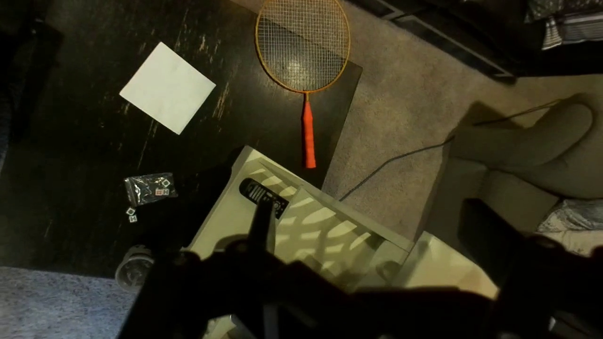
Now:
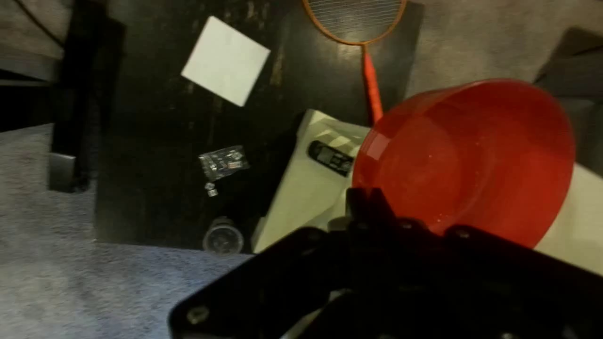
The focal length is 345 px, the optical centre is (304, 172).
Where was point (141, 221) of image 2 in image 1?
[44, 243]
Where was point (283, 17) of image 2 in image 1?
[233, 55]
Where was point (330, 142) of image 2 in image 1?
[263, 181]
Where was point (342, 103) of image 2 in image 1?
[279, 144]
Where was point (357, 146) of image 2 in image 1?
[288, 187]
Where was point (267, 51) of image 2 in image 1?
[213, 84]
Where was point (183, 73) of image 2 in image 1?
[120, 93]
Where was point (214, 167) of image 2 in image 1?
[138, 192]
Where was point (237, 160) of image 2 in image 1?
[165, 187]
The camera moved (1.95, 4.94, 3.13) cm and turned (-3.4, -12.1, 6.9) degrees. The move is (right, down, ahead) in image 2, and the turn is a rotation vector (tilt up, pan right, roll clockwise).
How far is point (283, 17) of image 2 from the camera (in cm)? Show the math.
Match in image 1: (233, 55)
Lens distortion: small
With the camera's turn undone = (233, 55) rotated by (3.4, 12.1, -6.9) degrees = (291, 40)
Parallax in y = 40 - 17 = 23 px
Pixels from centre = 40 - 172 = -132 px
Depth = (focal length * move down - pixels from centre * move ahead) / parallax = (345 * 4.94 - (-132) * 3.13) / 23 = (1704.3 - (-413.16)) / 23 = 2117.46 / 23 = 92.1 cm
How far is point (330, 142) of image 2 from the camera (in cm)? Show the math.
Match in image 1: (263, 181)
Lens distortion: small
With the camera's turn undone = (263, 181) rotated by (3.4, 12.1, -6.9) degrees = (336, 161)
Parallax in y = 161 - 142 = 19 px
Pixels from centre = 161 - 172 = -11 px
Depth = (focal length * move down - pixels from centre * move ahead) / parallax = (345 * 4.94 - (-11) * 3.13) / 19 = (1704.3 - (-34.43)) / 19 = 1738.73 / 19 = 91.5 cm
